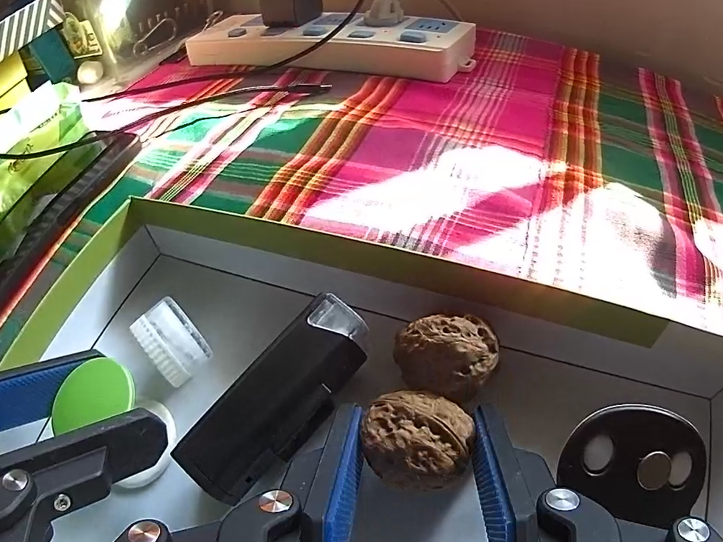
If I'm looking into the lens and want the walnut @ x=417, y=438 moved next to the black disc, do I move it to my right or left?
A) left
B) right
A)
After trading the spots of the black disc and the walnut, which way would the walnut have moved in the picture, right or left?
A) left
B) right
B)
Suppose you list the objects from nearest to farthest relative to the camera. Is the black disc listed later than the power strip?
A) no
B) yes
A)
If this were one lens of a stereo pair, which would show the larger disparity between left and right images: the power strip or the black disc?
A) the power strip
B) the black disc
B)
